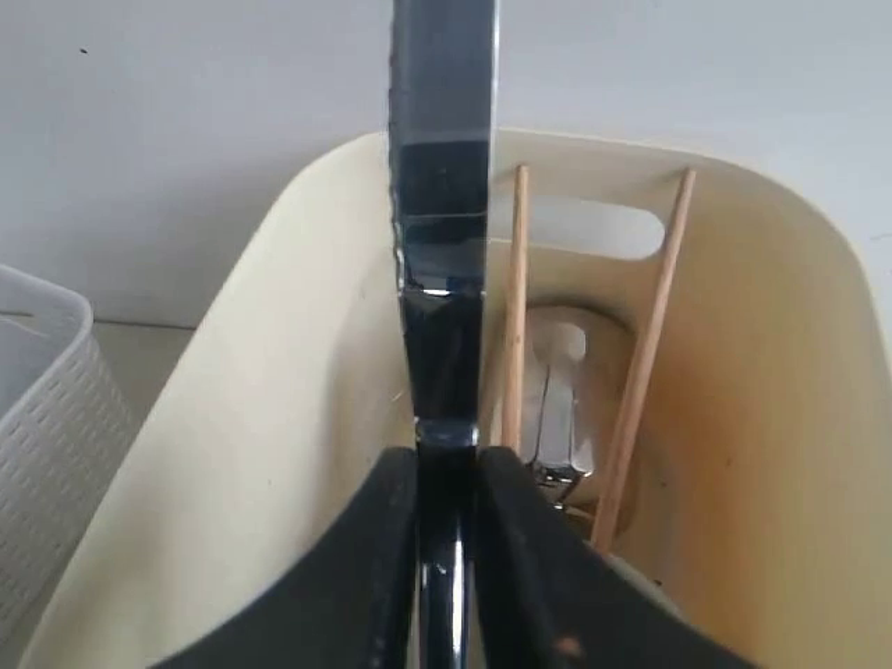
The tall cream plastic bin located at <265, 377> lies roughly 12 centimetres from the fingertips.
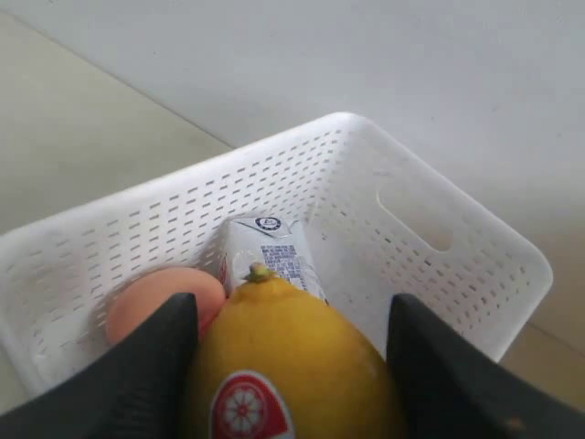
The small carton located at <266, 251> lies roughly 11 centimetres from the fingertips.
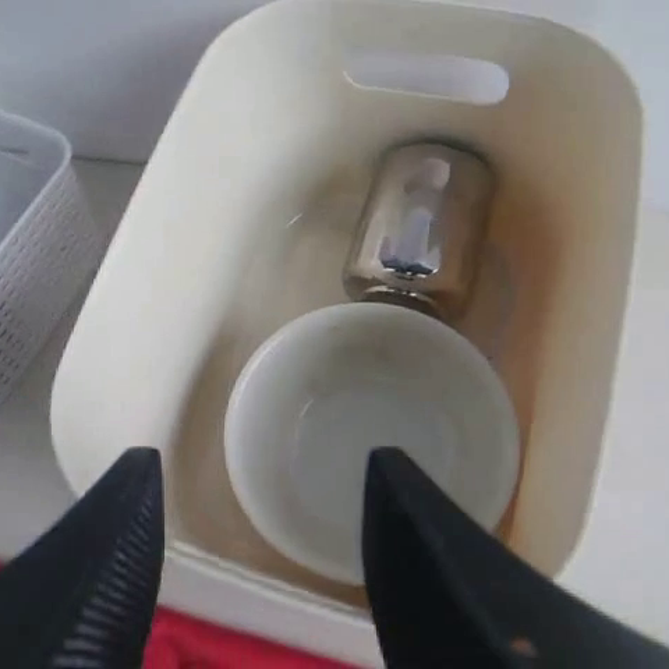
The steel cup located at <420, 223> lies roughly 25 centimetres from the fingertips.
